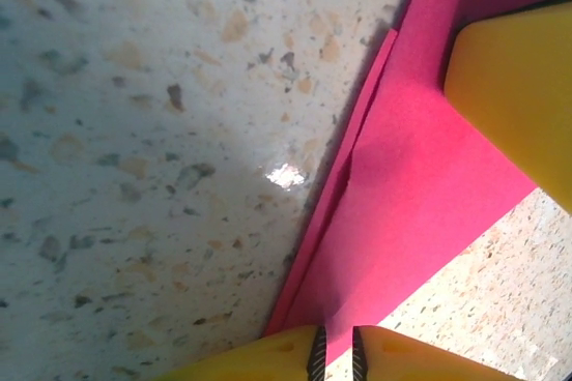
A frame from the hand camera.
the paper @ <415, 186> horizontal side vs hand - right
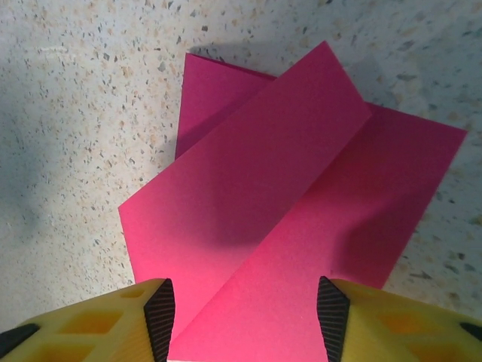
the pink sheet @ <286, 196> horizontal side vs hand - right
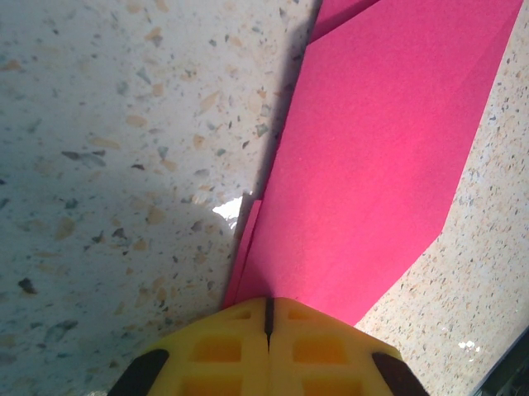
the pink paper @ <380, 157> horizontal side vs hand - right
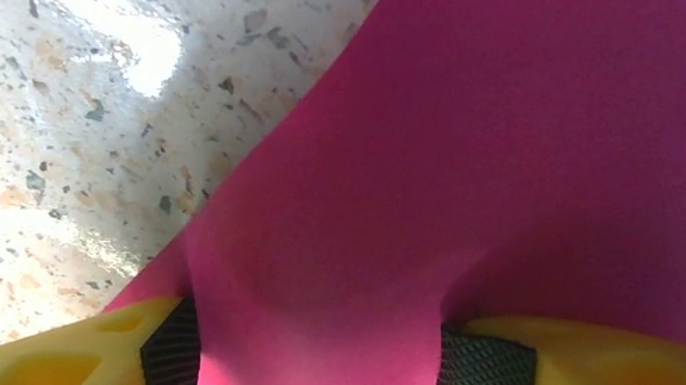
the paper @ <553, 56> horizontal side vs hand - right
